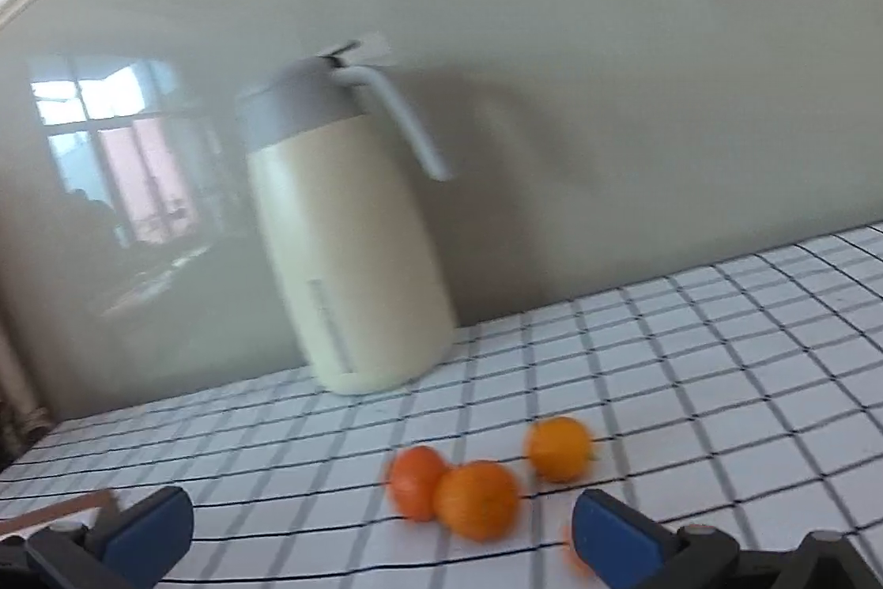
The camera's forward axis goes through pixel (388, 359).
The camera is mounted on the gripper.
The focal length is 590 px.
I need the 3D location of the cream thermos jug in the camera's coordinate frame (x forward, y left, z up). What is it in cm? (44.5, 3.2, 9.4)
